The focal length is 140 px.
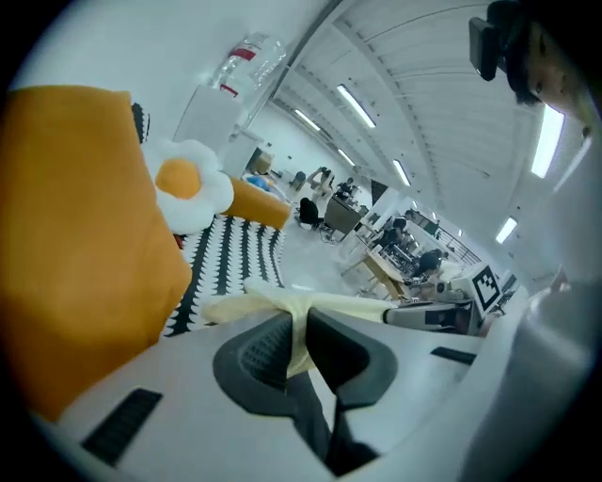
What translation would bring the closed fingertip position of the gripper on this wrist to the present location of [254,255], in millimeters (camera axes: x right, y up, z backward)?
(-155, 2, -345)

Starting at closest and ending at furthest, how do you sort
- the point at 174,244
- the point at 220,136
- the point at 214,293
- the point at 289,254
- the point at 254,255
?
the point at 174,244 → the point at 214,293 → the point at 254,255 → the point at 220,136 → the point at 289,254

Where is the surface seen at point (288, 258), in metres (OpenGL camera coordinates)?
(-0.113, -0.195, -1.490)

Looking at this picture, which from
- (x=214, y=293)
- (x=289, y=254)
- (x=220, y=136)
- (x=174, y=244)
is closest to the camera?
(x=174, y=244)

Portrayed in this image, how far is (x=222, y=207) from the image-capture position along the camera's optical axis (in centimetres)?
40.3

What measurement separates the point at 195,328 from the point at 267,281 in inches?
9.37

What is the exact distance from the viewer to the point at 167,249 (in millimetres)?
162

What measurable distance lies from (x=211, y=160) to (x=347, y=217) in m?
3.186

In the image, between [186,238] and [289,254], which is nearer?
[186,238]

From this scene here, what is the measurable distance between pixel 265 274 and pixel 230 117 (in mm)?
833

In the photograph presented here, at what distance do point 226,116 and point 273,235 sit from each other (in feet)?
2.330

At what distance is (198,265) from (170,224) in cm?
11.9

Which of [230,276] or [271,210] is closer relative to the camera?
[230,276]

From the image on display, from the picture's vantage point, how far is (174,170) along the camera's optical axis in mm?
285

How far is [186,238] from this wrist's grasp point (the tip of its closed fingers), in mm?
375

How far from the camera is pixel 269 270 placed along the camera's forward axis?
0.457 meters

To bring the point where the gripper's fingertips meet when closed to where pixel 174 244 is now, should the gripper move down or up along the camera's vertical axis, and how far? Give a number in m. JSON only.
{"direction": "up", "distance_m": 0.047}

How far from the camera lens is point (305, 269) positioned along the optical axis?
1.509m

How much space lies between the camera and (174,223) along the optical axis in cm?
27.6

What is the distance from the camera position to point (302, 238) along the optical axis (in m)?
2.136

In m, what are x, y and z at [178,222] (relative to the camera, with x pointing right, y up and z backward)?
(-0.294, 0.043, -0.283)

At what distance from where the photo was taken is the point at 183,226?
0.298 meters

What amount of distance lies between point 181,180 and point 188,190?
36 mm

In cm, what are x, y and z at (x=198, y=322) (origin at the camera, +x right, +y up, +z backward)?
(-18.1, -14.9, -20.4)

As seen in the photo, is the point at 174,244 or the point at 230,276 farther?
the point at 230,276

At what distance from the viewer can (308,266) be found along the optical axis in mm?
1591
